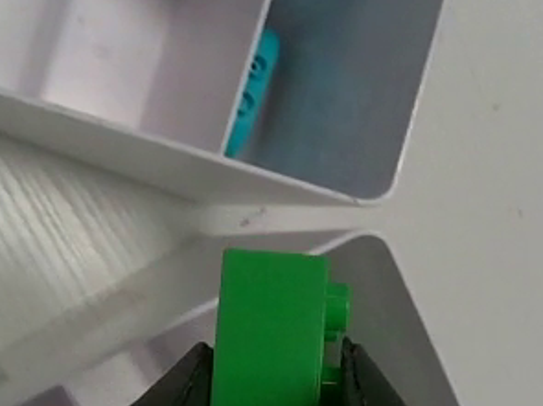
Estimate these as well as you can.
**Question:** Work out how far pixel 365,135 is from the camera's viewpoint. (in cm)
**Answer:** About 24.1 centimeters.

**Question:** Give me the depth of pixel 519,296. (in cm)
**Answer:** About 41.6 centimeters.

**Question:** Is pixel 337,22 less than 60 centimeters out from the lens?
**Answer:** Yes.

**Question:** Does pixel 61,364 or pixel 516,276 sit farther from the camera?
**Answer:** Pixel 516,276.

